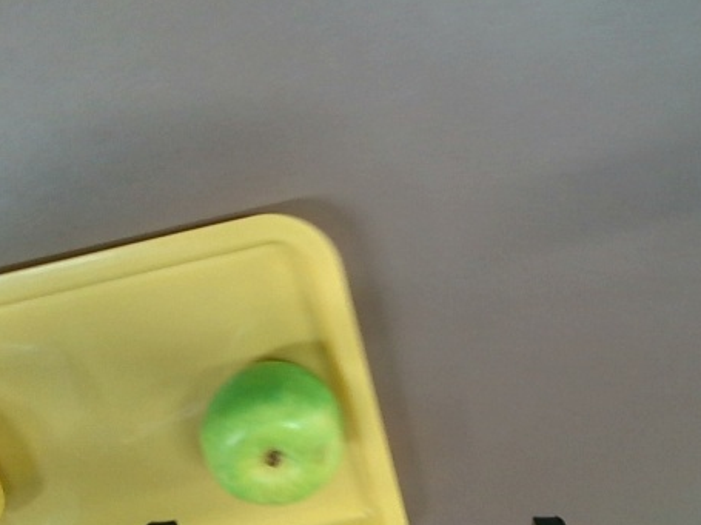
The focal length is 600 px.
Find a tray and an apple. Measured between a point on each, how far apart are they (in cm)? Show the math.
Tray: at (79, 368), depth ≈ 36.6 cm
Apple: at (271, 430), depth ≈ 32.2 cm
Offset across the image ≈ 13.2 cm
Depth offset = 36.6 − 32.2 = 4.4 cm
Distance = √(offset across the image² + depth offset²) = √(13.2² + 4.4²) = 13.9 cm
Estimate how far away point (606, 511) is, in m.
0.458
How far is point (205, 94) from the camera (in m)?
0.311
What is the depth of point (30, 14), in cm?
28.9
